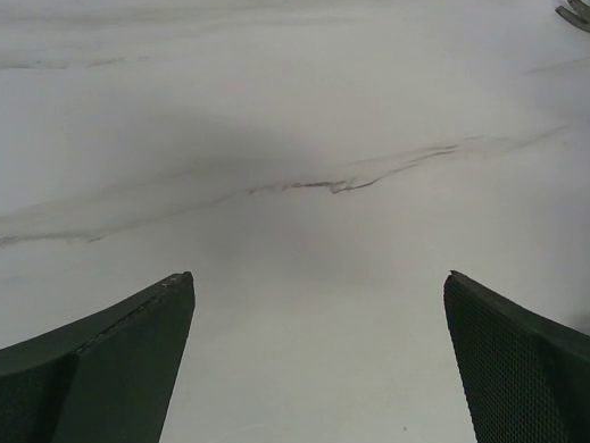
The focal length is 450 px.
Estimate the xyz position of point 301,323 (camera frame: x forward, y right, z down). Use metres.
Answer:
(0.243, 0.004, 0.056)

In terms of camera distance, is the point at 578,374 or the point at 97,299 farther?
the point at 97,299

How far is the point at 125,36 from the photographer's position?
0.856 ft

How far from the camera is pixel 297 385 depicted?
0.235m

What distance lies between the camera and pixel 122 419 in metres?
0.103

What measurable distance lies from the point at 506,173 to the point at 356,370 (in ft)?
0.553

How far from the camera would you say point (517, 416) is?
9.0cm

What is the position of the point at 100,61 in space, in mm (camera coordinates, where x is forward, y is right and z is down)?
(254, -109, -90)

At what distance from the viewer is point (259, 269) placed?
245mm

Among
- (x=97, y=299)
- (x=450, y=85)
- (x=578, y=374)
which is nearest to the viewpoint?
(x=578, y=374)

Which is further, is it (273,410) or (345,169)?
(345,169)

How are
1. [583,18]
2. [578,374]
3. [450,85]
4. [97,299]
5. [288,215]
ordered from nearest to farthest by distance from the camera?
[578,374]
[97,299]
[288,215]
[450,85]
[583,18]

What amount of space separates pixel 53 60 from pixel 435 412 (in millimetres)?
289

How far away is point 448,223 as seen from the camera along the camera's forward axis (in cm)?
27.7

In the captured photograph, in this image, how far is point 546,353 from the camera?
7.8 cm

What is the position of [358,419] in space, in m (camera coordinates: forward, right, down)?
(0.237, 0.035, 0.107)

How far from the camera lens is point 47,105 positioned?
0.796 ft

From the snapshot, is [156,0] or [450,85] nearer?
[156,0]

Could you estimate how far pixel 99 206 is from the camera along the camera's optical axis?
0.236 meters

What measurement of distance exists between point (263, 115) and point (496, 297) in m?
0.189

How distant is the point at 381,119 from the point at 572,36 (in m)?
0.193

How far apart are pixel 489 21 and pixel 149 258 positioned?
11.54 inches

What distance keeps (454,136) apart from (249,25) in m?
0.151
